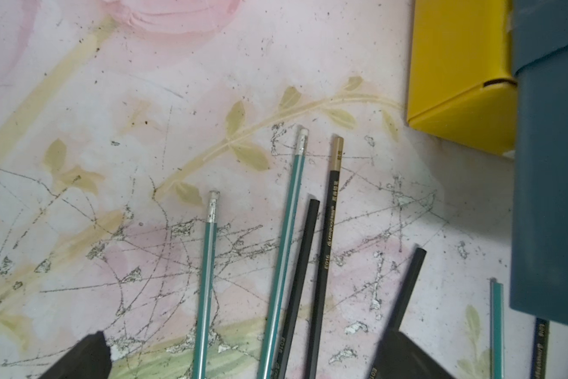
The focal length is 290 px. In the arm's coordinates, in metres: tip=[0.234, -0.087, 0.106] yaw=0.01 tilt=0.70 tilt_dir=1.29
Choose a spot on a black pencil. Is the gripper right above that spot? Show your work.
Black pencil: at (320, 302)
Where the gripper would land: (210, 303)
Gap right in the picture ≈ 0.073 m
Gap up in the picture ≈ -0.002 m
Picture right, in the arm's axes = (cos(yaw), sin(yaw)) = (cos(0.01), sin(0.01)) = (1.000, 0.010)
Picture up, in the arm's axes = (-sin(yaw), cos(yaw)) = (-0.010, 1.000)
Move = gap right × picture right + gap up × picture up = 0.073 × (1.000, 0.010) + (-0.002) × (-0.010, 1.000) = (0.073, -0.001) m
New position = tip + move = (0.234, -0.087) + (0.073, -0.001) = (0.307, -0.088) m
Distance to move = √(0.073² + (-0.001)²) = 0.073 m
Lined up (within 0.02 m)? 0.073 ≥ 0.02, so no
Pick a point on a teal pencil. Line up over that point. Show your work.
Teal pencil: at (279, 270)
Where the gripper would land: (210, 303)
Gap right in the picture ≈ 0.045 m
Gap up in the picture ≈ 0.018 m
Picture right, in the arm's axes = (cos(yaw), sin(yaw)) = (cos(0.01), sin(0.01)) = (1.000, 0.010)
Picture up, in the arm's axes = (-sin(yaw), cos(yaw)) = (-0.010, 1.000)
Move = gap right × picture right + gap up × picture up = 0.045 × (1.000, 0.010) + 0.018 × (-0.010, 1.000) = (0.045, 0.018) m
New position = tip + move = (0.234, -0.087) + (0.045, 0.018) = (0.279, -0.069) m
Distance to move = √(0.045² + 0.018²) = 0.048 m
Lined up before the move (within 0.02 m)? 0.048 ≥ 0.02, so no
